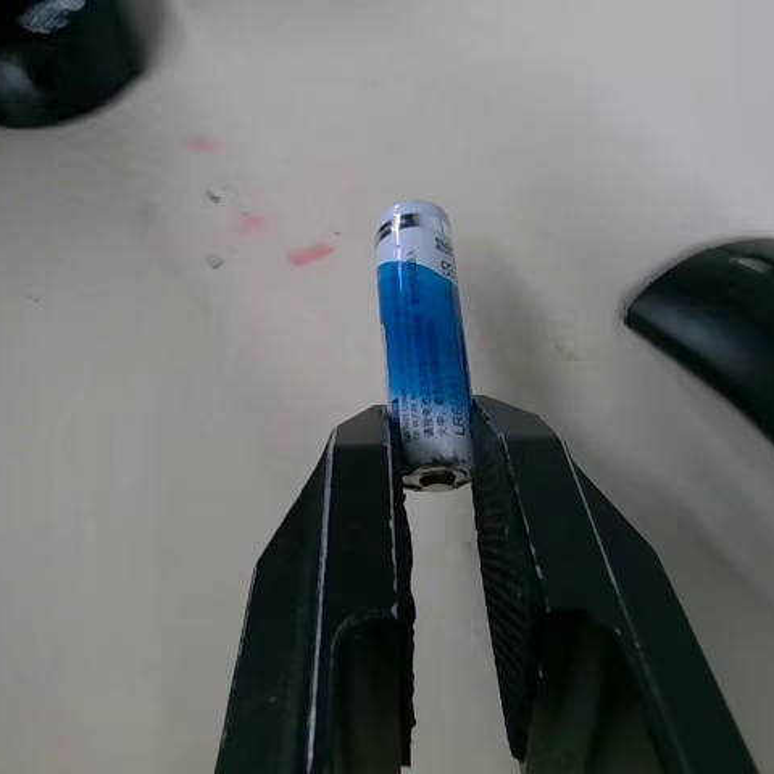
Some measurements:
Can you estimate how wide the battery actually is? 1.3 cm
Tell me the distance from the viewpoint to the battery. 10.3 cm
